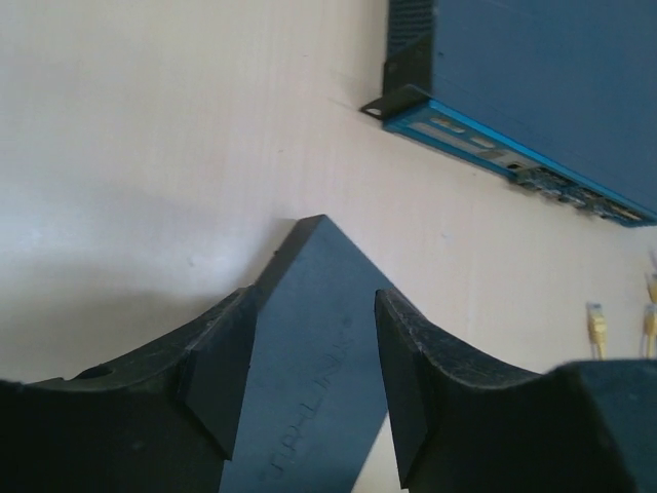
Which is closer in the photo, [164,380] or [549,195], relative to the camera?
[164,380]

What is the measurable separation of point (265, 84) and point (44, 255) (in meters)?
0.13

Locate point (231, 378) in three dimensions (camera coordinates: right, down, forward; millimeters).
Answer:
(-28, 35, 112)

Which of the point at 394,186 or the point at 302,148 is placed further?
the point at 394,186

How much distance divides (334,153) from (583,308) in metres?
0.34

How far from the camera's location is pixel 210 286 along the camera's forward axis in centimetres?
19.1

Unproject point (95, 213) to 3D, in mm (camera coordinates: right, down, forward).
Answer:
(-97, -16, 164)

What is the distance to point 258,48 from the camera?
212 mm

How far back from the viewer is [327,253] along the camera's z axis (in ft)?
0.66

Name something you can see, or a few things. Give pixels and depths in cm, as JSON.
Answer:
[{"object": "switch", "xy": [307, 380], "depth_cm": 18.8}]

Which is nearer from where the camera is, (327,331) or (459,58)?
(327,331)

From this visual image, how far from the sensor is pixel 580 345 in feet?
1.35

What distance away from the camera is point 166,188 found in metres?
0.18

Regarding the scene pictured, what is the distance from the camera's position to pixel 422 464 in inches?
2.97

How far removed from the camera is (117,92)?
6.73 inches

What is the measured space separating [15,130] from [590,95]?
41.8cm

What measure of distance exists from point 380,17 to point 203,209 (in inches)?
7.16

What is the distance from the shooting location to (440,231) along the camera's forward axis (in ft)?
0.96
